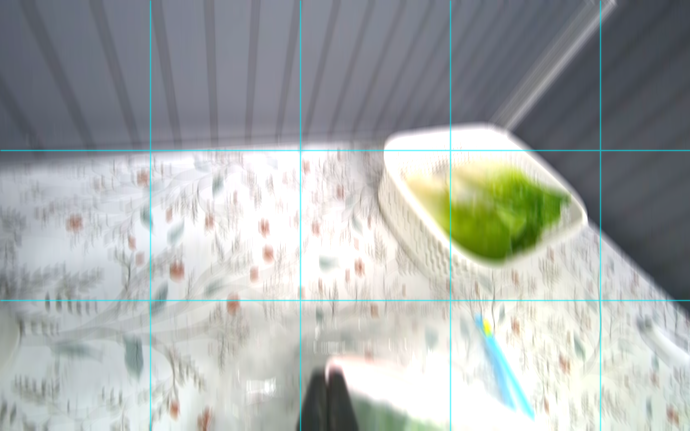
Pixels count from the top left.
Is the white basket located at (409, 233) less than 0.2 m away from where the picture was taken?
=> No
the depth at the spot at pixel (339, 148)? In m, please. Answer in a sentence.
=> The image puts the spot at pixel (339, 148) at a depth of 0.538 m.
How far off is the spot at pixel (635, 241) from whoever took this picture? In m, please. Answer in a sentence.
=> Along the camera's viewing axis, the spot at pixel (635, 241) is 0.638 m out.
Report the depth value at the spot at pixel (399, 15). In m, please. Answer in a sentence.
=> Relative to the camera, the spot at pixel (399, 15) sits at a depth of 0.459 m.
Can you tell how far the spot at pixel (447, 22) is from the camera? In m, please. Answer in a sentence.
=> The spot at pixel (447, 22) appears at a camera distance of 0.513 m.
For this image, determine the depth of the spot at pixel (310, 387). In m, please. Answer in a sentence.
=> The spot at pixel (310, 387) is at a depth of 0.081 m.
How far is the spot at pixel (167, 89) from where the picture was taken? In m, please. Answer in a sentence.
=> The estimated depth of the spot at pixel (167, 89) from the camera is 0.369 m.
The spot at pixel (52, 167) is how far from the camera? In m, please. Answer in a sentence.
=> The estimated depth of the spot at pixel (52, 167) from the camera is 0.324 m.
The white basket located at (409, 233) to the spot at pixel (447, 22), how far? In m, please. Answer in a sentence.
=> The straight-line distance between the white basket located at (409, 233) and the spot at pixel (447, 22) is 0.365 m.
